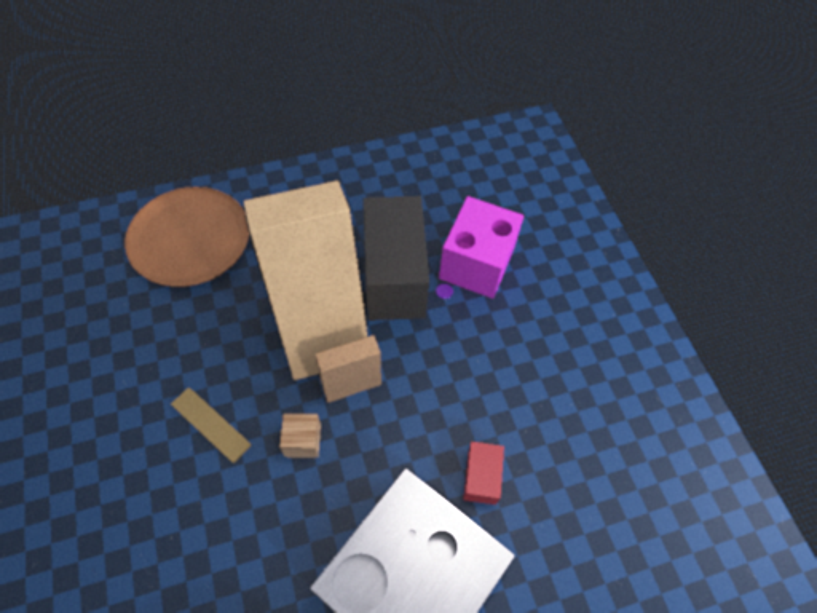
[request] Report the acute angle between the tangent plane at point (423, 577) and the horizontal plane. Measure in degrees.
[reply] 0
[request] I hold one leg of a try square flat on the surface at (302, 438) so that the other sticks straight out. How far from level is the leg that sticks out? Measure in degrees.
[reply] 89
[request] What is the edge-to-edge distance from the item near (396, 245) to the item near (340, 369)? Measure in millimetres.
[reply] 56
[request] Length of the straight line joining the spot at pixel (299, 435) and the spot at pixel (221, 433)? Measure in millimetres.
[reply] 85
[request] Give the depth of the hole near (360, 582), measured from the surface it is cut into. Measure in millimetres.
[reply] 10
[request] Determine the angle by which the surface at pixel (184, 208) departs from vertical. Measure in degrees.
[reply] 89
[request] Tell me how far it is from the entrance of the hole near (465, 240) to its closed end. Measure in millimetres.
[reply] 20
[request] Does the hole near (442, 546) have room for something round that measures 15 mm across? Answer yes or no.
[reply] Yes
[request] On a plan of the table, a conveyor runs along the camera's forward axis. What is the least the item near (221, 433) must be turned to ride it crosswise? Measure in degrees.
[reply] 40
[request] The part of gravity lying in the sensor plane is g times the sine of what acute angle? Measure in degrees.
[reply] 30
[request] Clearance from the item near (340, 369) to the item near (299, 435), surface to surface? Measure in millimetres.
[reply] 24
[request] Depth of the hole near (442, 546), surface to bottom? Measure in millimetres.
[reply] 23
